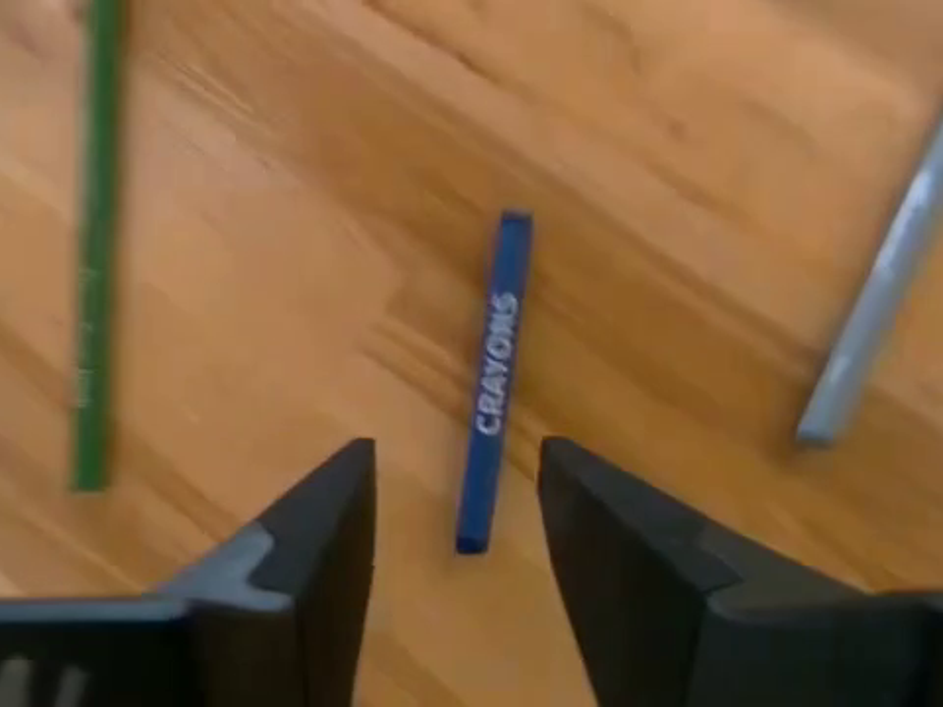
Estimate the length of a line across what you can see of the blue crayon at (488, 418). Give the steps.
Actual size ≈ 8.0 cm
Edge pixels: (471, 552), (516, 211)
Size in pixels = √((516 - 471)² + (552 - 211)²) = 344 px
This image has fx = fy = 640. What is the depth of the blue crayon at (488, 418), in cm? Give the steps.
Depth = focal length × actual size / size in pixels = 640 × 8.0 / 344 = 14.9 cm
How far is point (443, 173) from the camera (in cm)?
15.3
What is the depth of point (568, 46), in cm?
14.9
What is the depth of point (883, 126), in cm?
13.9
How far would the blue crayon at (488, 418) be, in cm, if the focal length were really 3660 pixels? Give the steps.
Depth = focal length × actual size / size in pixels = 3660 × 8.0 / 344 = 85.1 cm
